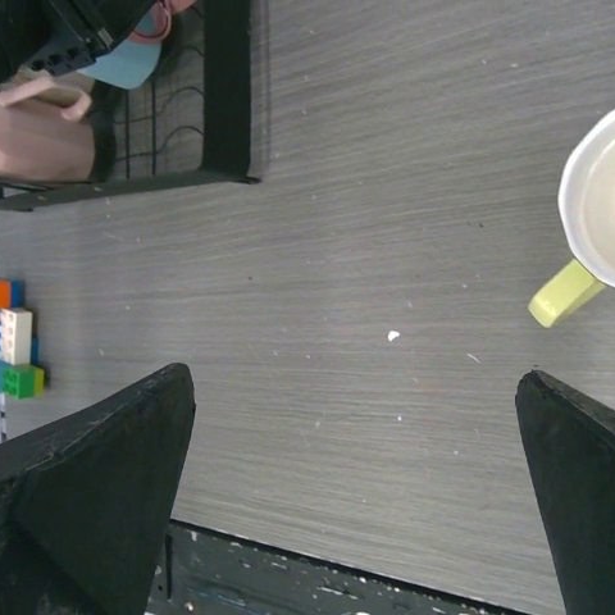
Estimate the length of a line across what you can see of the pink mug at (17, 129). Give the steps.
Actual size: about 8.1 cm
Opposite edges: (17, 86), (17, 178)
Size in pixels = 178 - 86 = 92 px
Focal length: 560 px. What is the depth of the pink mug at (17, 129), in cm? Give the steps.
Distance = focal length * actual size / size in pixels = 560 * 8.1 / 92 = 49.3 cm
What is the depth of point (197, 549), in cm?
54.6
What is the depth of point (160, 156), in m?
0.524
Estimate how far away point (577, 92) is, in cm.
34.5
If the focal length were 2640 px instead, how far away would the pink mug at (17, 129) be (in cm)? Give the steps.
Distance = focal length * actual size / size in pixels = 2640 * 8.1 / 92 = 232.4 cm
